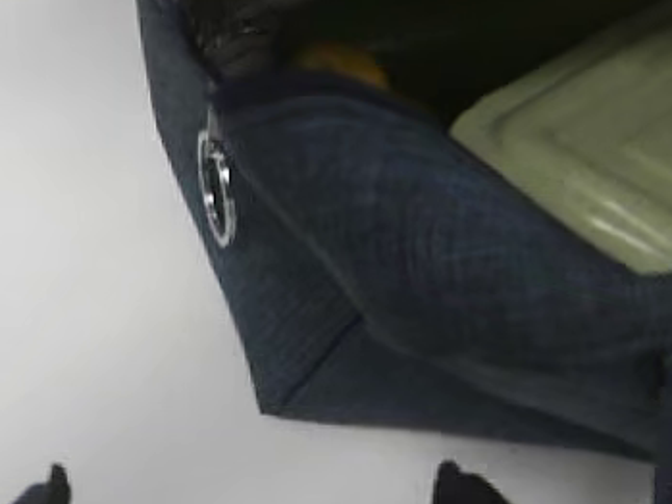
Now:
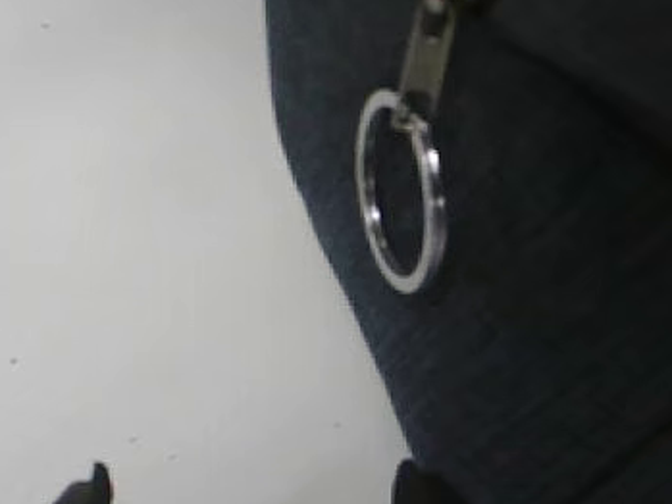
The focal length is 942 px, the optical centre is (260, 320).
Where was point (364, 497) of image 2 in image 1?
[210, 373]
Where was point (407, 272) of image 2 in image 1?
[221, 234]
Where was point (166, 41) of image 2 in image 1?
[87, 46]
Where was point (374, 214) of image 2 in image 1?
[210, 198]
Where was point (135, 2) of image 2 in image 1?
[64, 13]
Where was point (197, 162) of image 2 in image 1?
[109, 144]
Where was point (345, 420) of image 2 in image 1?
[201, 325]
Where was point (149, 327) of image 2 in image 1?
[75, 264]
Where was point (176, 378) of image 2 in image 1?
[93, 298]
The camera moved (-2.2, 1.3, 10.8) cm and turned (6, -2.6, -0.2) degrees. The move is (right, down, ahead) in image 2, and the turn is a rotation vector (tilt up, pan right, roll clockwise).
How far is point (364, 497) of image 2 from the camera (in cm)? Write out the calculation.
Match in image 1: (210, 373)
Lens distortion: small
Without the rotation = (210, 373) rotated by (-6, 2.6, 0.2) degrees = (252, 473)
Shift in x = 252 − 364 = -112 px
Pixels from centre = 252 − 260 = -8 px
Depth = (focal length × move right − pixels from centre × move ahead) ÷ shift = (942 × (-2.2) − (-8) × 10.8) ÷ (-112) = (-2072.4 − (-86.4)) ÷ (-112) = -1986 ÷ (-112) = 17.7 cm
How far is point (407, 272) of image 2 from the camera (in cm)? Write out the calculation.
Match in image 1: (221, 234)
Lens distortion: small
Without the rotation = (221, 234) rotated by (-6, 2.6, 0.2) degrees = (264, 333)
Shift in x = 264 − 407 = -143 px
Pixels from centre = 264 − 260 = 4 px
Depth = (focal length × move right − pixels from centre × move ahead) ÷ shift = (942 × (-2.2) − 4 × 10.8) ÷ (-143) = (-2072.4 − 43.2) ÷ (-143) = -2115.6 ÷ (-143) = 14.8 cm
